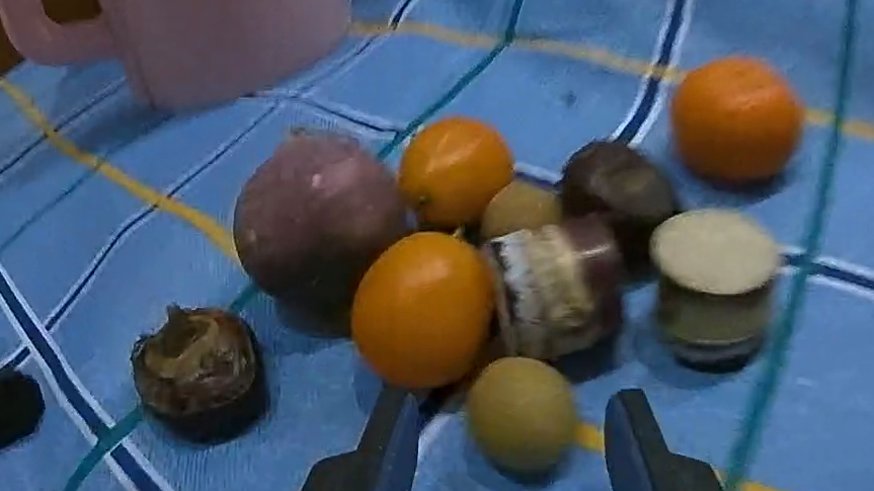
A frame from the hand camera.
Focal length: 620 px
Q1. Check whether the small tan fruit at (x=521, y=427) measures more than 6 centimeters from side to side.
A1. No

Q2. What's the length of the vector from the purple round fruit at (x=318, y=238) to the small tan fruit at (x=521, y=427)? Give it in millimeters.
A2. 72 millimeters

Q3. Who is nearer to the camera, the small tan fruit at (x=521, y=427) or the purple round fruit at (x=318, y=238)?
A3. The small tan fruit is closest.

